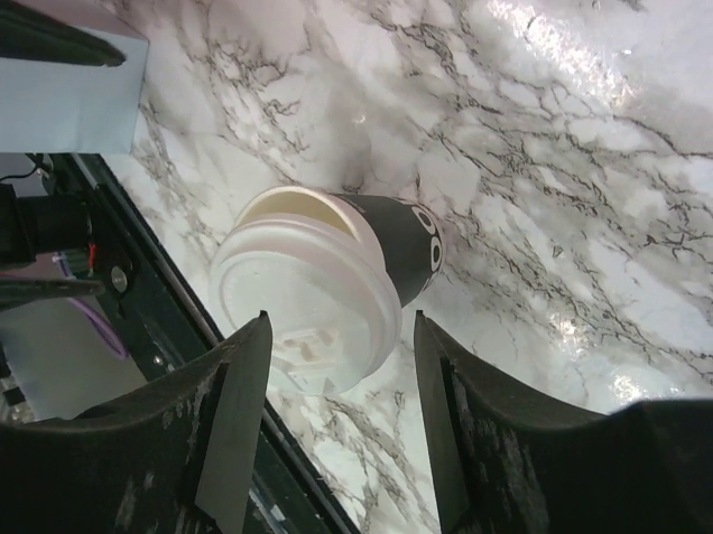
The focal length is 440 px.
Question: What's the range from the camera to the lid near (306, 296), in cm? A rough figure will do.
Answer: Approximately 18 cm.

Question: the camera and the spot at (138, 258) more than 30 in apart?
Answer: No.

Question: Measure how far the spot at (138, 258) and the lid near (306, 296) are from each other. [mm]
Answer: Approximately 363 mm.

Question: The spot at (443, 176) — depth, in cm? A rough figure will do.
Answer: Approximately 27 cm.

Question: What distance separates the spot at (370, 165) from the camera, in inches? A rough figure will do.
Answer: Approximately 12 in.

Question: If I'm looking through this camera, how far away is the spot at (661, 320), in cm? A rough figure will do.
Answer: Approximately 22 cm.

